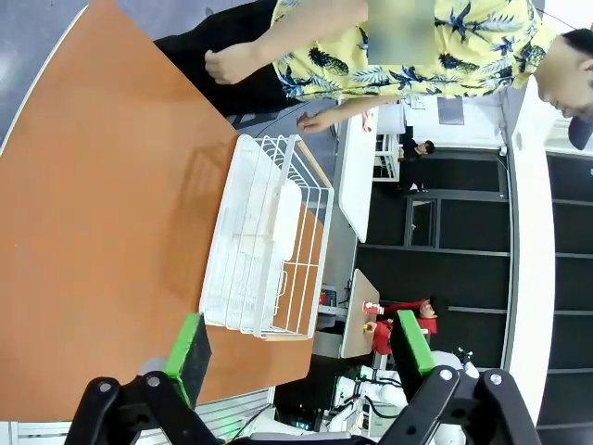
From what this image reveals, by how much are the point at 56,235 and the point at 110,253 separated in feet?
0.317

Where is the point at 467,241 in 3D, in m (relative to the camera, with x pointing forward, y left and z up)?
(4.794, -2.679, -0.218)

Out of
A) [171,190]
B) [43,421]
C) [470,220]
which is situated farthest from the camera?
[470,220]

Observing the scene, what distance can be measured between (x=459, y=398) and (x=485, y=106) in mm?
6290

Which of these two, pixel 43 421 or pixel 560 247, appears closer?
pixel 43 421

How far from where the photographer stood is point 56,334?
0.340 metres

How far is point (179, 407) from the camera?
0.087 meters

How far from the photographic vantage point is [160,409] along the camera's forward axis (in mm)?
85

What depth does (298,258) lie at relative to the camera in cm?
105.5

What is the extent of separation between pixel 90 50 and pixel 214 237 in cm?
41.8

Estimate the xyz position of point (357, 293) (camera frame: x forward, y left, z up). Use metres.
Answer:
(2.221, -0.413, -0.445)

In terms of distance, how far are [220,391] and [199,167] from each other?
0.493 meters

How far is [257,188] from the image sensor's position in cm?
71.2

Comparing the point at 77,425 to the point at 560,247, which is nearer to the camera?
the point at 77,425

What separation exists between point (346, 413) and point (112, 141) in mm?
2290

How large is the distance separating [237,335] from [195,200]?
0.344 m

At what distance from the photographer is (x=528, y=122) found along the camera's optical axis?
430.2 centimetres

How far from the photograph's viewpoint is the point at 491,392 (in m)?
0.089

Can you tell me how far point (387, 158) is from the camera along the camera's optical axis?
4.249 metres

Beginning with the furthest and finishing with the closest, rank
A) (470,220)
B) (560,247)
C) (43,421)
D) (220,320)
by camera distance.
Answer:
(470,220) → (560,247) → (220,320) → (43,421)

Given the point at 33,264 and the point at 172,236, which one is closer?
the point at 33,264

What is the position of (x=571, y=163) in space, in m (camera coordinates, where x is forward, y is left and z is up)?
(4.192, -4.595, 1.067)

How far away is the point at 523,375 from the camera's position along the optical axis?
3600mm
